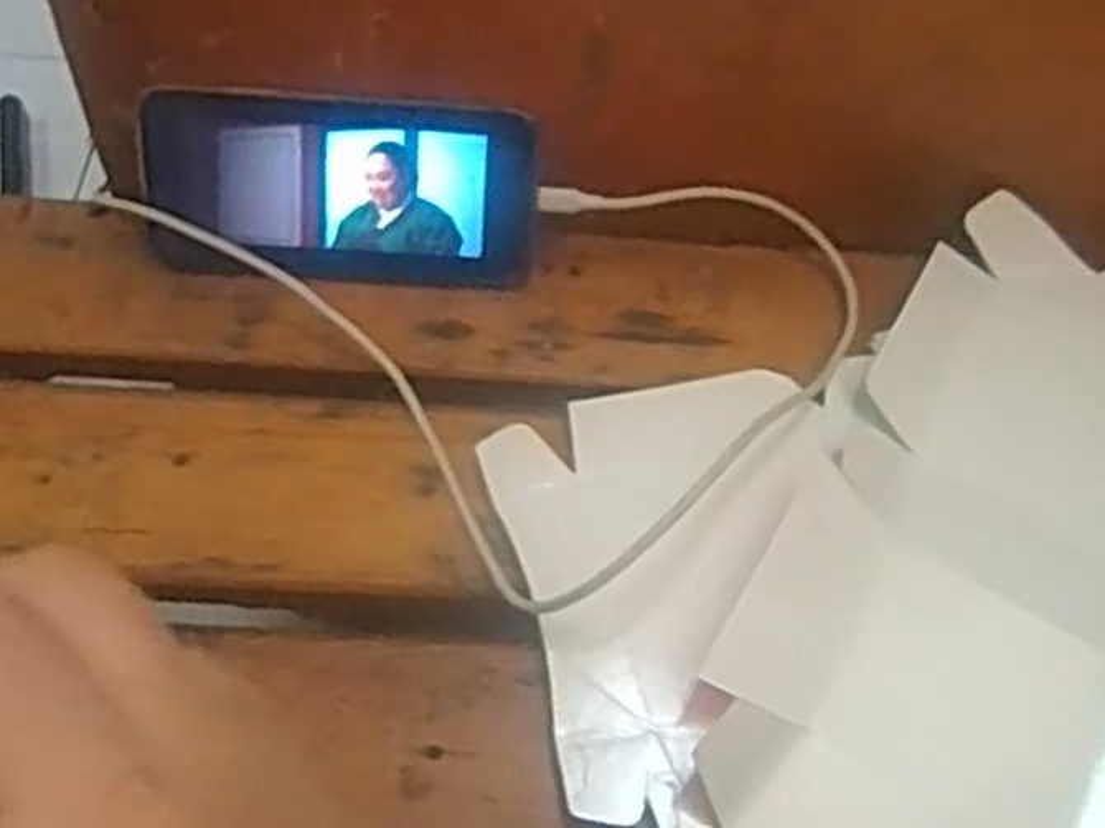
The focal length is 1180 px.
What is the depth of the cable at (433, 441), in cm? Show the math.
Edges: (107, 208), (801, 213)
Real size parallel to the image plane ≈ 30.5 cm
Apparent size = √((801 - 107)² + (213 - 208)²) = 694 px
Distance from the camera = focal length × real size / apparent size = 1180 × 30.5 / 694 = 51.9 cm
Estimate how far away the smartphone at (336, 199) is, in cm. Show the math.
Edges: (142, 174), (535, 202)
Real size parallel to the image plane ≈ 17.1 cm
Apparent size = √((535 - 142)² + (202 - 174)²) = 394 px
Distance from the camera = focal length × real size / apparent size = 1180 × 17.1 / 394 = 51.2 cm
